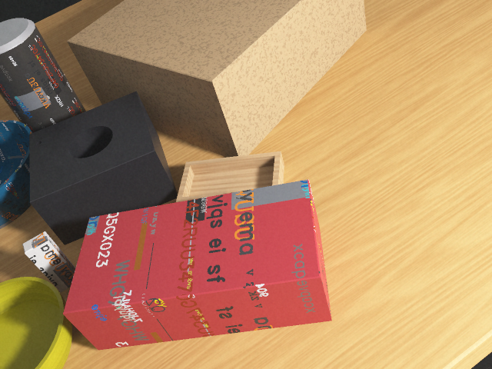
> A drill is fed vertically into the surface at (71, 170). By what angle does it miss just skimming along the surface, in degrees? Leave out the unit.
90
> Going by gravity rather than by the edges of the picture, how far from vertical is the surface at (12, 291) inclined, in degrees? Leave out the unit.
11
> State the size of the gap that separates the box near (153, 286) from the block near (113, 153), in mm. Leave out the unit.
39
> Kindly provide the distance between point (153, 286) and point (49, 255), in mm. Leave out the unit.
108
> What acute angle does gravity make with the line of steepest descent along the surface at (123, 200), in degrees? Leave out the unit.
0
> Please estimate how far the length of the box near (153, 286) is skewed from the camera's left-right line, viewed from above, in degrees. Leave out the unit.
0
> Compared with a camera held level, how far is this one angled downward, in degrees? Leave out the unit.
44
